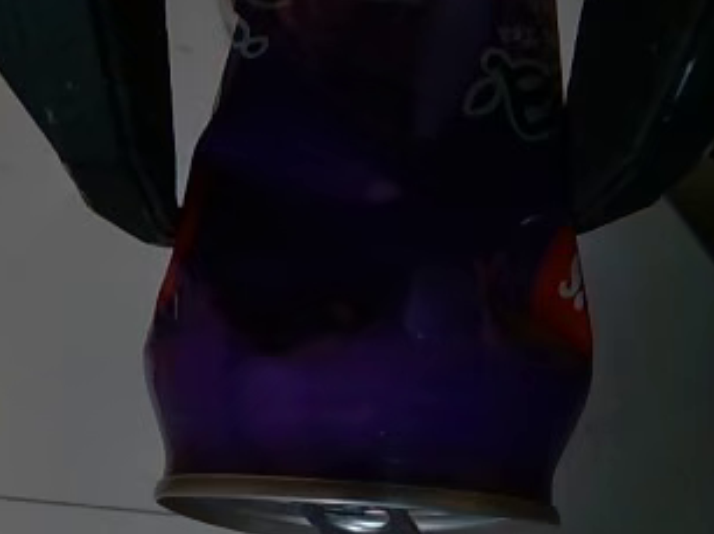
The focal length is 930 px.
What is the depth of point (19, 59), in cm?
7.8
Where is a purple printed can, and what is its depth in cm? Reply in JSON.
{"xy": [372, 336], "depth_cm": 8.8}
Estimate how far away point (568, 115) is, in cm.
9.8
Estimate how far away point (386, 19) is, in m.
0.096
